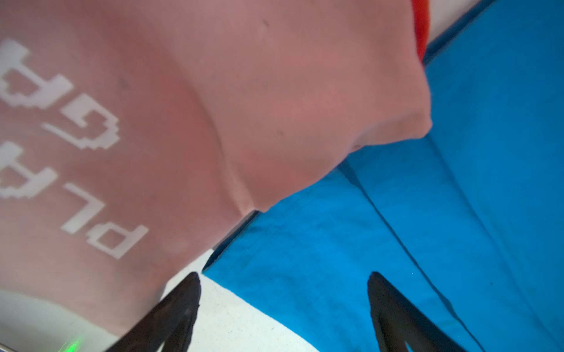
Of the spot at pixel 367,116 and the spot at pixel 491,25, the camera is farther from the spot at pixel 491,25.
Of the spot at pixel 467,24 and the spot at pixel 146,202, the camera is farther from the spot at pixel 467,24.
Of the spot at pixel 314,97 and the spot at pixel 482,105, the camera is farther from the spot at pixel 482,105.
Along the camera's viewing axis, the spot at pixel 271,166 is 8.2cm out.
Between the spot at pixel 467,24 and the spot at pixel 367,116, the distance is 9.3cm.
